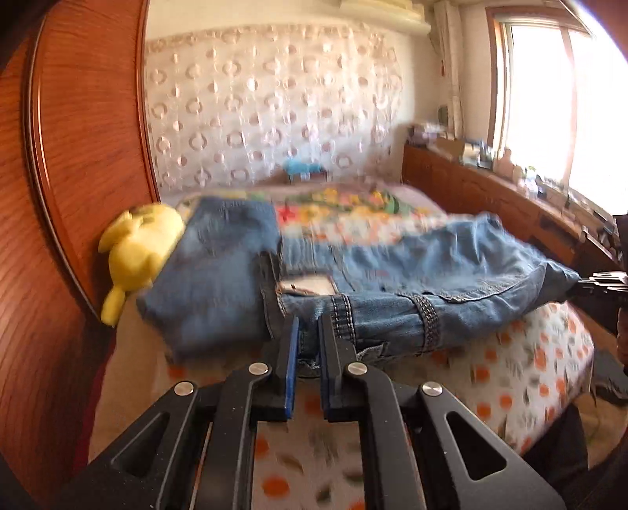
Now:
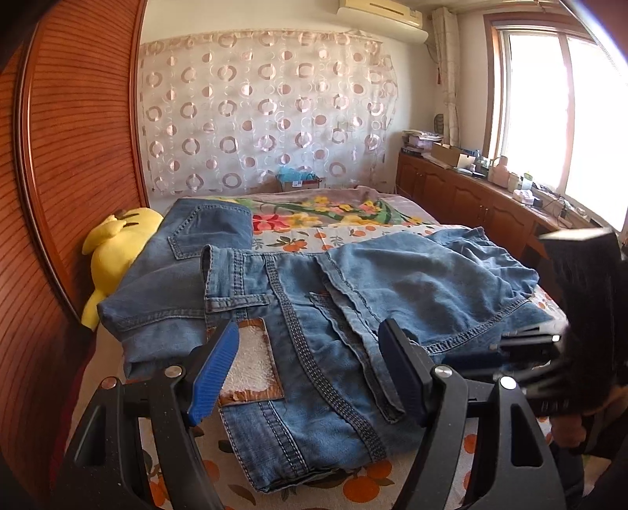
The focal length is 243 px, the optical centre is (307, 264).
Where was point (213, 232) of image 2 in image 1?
[244, 228]
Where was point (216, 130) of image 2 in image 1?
[223, 125]
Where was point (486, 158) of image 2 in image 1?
[490, 150]
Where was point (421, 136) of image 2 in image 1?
[426, 128]
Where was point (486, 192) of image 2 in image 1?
[492, 184]
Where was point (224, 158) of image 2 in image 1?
[231, 153]
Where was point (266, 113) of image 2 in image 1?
[272, 107]
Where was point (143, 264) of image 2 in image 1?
[178, 260]
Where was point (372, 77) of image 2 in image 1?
[376, 70]
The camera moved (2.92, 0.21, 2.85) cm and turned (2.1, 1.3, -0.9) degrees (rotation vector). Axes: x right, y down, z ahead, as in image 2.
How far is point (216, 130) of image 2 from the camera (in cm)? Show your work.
Same point in image 1: (223, 125)
Lens distortion: too large to triangulate
Depth by eye ≈ 160.9 cm
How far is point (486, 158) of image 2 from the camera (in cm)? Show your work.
Same point in image 1: (490, 150)
Lens distortion: too large to triangulate
Depth by eye ≈ 141.6 cm
